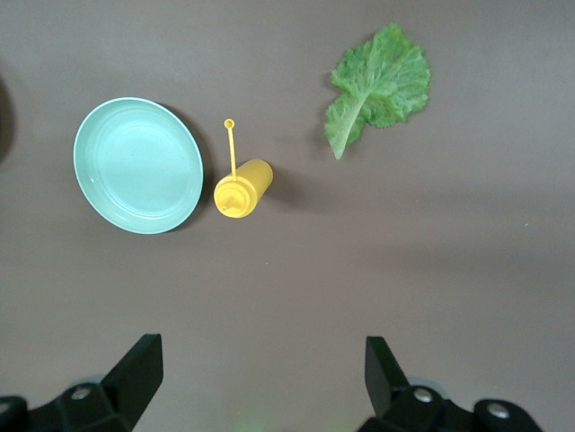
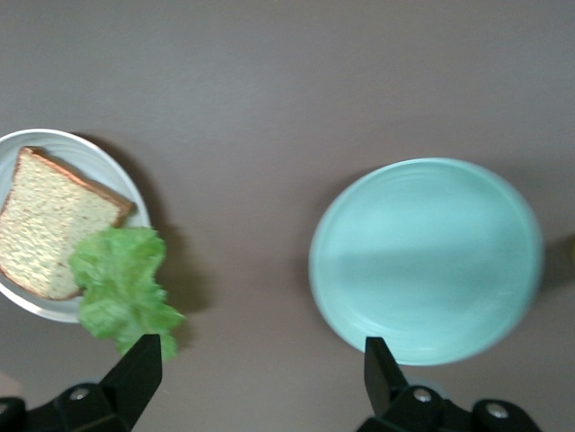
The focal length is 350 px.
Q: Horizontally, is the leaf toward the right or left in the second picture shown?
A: left
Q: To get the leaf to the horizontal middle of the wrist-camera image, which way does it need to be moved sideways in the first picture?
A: left
